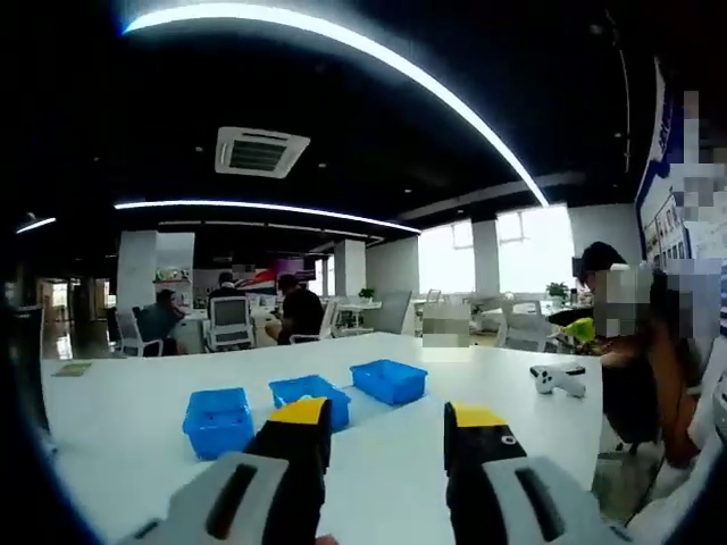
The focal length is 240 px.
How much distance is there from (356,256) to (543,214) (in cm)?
437.1

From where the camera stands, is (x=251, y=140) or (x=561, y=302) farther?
(x=561, y=302)

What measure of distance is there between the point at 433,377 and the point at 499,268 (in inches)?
181.40

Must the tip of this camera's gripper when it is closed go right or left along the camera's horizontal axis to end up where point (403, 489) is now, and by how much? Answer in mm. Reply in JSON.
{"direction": "right", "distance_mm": 30}

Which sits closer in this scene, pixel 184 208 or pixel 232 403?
pixel 232 403

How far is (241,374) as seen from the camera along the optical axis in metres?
0.641

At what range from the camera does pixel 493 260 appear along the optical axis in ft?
15.193

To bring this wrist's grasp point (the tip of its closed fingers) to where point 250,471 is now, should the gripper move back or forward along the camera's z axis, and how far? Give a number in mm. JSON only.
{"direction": "back", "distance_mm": 77}

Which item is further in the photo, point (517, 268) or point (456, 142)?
point (517, 268)

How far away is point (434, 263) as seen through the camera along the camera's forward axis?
18.376 ft

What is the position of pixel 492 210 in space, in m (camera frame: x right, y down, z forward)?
(2.385, -1.841, 4.541)

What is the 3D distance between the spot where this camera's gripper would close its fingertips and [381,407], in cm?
40.1

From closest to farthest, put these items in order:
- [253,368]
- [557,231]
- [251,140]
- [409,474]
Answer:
[409,474], [253,368], [251,140], [557,231]

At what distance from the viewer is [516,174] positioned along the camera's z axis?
10.087 feet

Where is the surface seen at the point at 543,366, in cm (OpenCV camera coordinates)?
(48.6, 21.0, 57.8)

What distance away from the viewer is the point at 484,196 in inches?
151.86

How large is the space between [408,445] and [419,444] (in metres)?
0.019

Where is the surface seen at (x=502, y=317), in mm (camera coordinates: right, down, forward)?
(1174, 207, 2114)

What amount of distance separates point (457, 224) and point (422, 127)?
3351 mm

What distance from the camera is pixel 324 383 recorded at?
504 millimetres

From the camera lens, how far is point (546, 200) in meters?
3.425

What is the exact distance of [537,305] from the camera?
1.628m

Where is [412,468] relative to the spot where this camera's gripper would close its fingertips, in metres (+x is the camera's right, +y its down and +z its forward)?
(0.046, 0.191, 0.147)

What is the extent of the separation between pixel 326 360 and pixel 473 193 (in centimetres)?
429.6

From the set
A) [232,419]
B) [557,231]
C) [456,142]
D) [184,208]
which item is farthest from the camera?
[557,231]

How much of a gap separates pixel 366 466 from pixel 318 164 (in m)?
3.209

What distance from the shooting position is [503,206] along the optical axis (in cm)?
431.9
